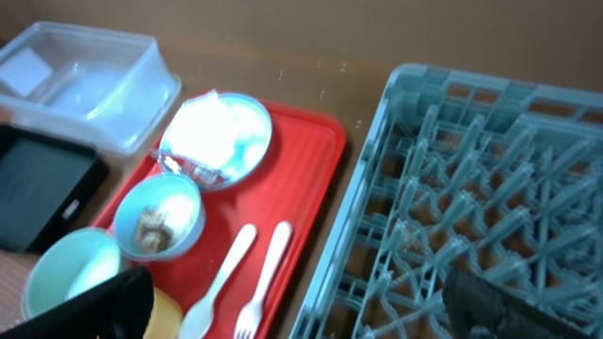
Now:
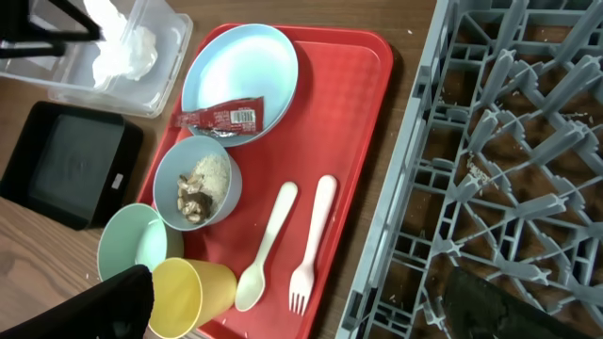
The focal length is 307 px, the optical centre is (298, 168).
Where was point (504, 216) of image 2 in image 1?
[424, 263]
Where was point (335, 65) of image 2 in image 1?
[301, 136]
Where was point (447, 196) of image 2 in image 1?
[381, 246]
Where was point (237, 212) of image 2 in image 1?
[195, 249]
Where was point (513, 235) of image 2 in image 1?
[429, 279]
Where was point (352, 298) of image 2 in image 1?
[303, 313]
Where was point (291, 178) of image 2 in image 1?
[252, 221]
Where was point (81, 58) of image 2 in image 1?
[62, 91]
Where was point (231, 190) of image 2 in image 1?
[194, 227]
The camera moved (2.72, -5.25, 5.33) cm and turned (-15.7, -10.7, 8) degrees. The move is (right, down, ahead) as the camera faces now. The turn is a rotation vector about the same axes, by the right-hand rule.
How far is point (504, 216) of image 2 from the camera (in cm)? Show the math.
Same point in image 1: (424, 263)
Lens distortion: small
With the camera's turn undone = (424, 263) rotated by (15.7, 10.7, -8) degrees = (498, 158)
Parallax in y = 158 - 216 = -58 px
Pixels from centre = 158 - 168 = -10 px
Depth = (focal length * move down - pixels from centre * move ahead) / parallax = (307 * (-5.25) - (-10) * 5.33) / (-58) = (-1611.75 - (-53.3)) / (-58) = -1558.45 / (-58) = 26.9 cm
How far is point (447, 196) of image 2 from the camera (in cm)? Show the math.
Same point in image 1: (381, 246)
Lens distortion: small
With the camera's turn undone = (381, 246) rotated by (15.7, 10.7, -8) degrees = (448, 146)
Parallax in y = 146 - 196 = -50 px
Pixels from centre = 146 - 168 = -22 px
Depth = (focal length * move down - pixels from centre * move ahead) / parallax = (307 * (-5.25) - (-22) * 5.33) / (-50) = (-1611.75 - (-117.26)) / (-50) = -1494.49 / (-50) = 29.9 cm
